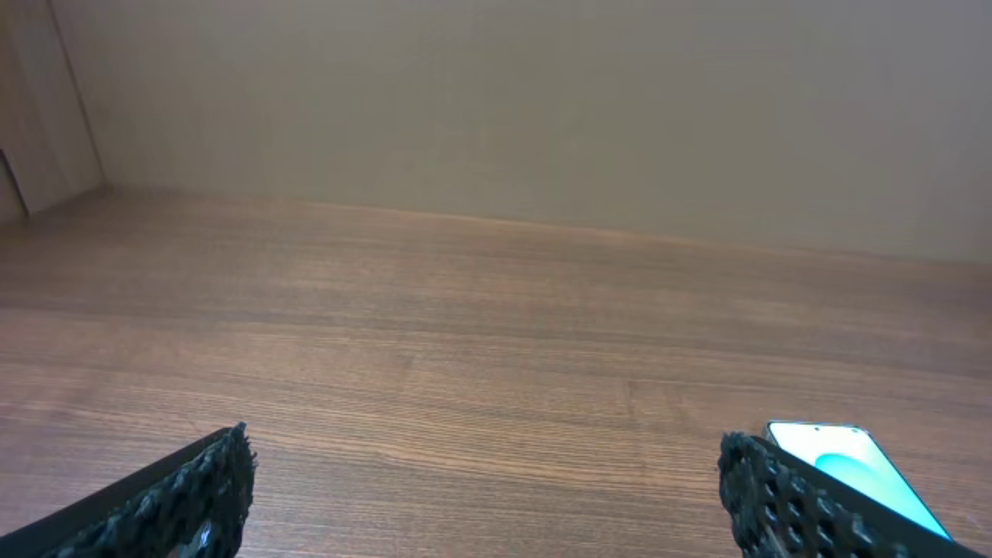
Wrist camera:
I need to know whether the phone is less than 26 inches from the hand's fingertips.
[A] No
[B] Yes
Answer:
[B] Yes
